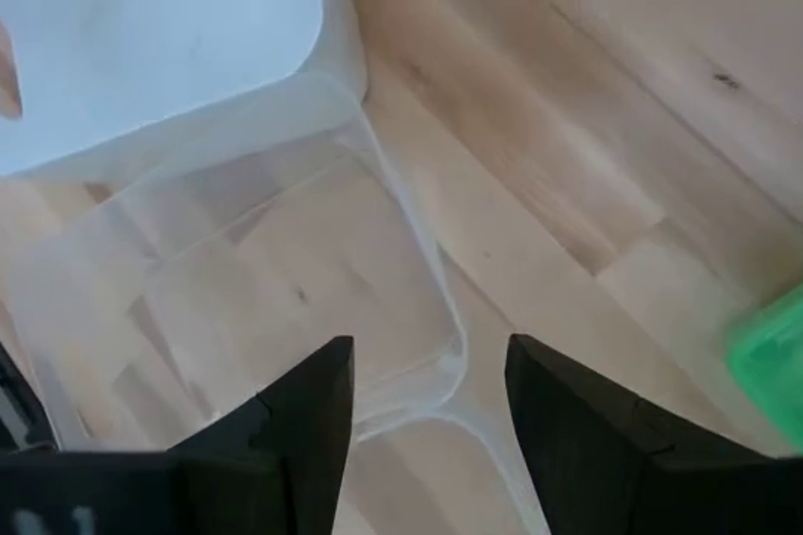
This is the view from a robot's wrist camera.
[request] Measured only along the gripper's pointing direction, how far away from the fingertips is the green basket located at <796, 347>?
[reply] Close to 9.3 cm.
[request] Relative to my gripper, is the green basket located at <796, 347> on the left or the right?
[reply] The green basket located at <796, 347>? right.
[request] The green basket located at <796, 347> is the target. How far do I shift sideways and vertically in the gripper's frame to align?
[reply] Go 16.8 cm to the right and 4.9 cm down.
